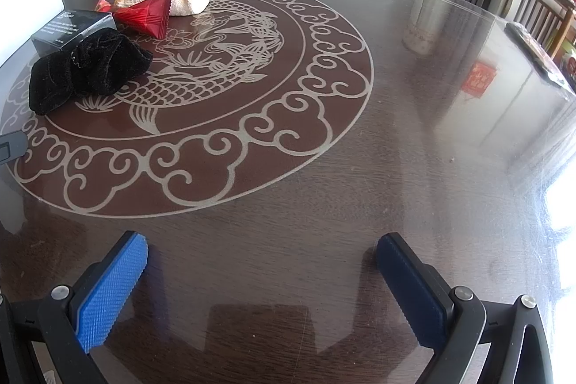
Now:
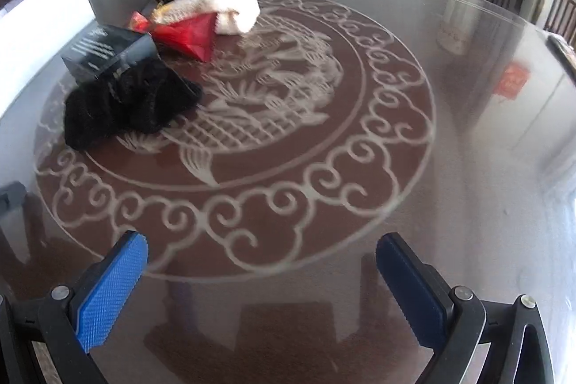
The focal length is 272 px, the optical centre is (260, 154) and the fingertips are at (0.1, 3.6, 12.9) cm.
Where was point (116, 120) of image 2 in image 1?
[75, 86]
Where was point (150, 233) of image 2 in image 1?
[97, 178]
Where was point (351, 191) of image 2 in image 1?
[283, 135]
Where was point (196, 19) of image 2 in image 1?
[153, 0]
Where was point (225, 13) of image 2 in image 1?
out of view
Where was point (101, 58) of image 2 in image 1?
[66, 34]
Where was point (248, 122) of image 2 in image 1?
[192, 83]
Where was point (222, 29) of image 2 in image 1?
[177, 10]
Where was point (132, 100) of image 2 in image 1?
[90, 64]
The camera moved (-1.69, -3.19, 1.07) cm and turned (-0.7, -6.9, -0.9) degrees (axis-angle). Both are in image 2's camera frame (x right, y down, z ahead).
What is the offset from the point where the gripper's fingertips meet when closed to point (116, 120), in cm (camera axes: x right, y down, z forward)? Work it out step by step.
Same point in image 1: (75, 86)
Lens distortion: too large to triangulate
Depth ≈ 16.6 cm
Right of the camera ≈ -9.8 cm
Down from the camera ≈ -2.3 cm
Offset = (right, down, depth) - fingertips = (-9.8, -2.3, 16.6) - (0.1, 3.6, 12.9) = (-9.9, -5.9, 3.7) cm
Would closing now pinch that exact spot? no
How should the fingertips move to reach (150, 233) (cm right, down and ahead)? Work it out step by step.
Same point in image 1: (97, 178)
Lens distortion: large, but it mostly cancels out here
With the camera's turn undone = (97, 178) rotated by (0.7, 6.9, 0.9) degrees = (139, 171)
Shift in y = 171 - 233 = -62 px
Pixels from centre = 171 - 154 = 17 px
Depth = (focal length × move down - pixels from centre × move ahead) / shift = (272 × (-3.19) - 17 × 1.07) / (-62) = (-867.68 - 18.19) / (-62) = -885.87 / (-62) = 14.3 cm
Right of the camera ≈ -6.3 cm
Down from the camera ≈ 4.5 cm
Offset = (right, down, depth) - fingertips = (-6.3, 4.5, 14.3) - (0.1, 3.6, 12.9) = (-6.4, 0.9, 1.4) cm
Would closing now pinch that exact spot? no
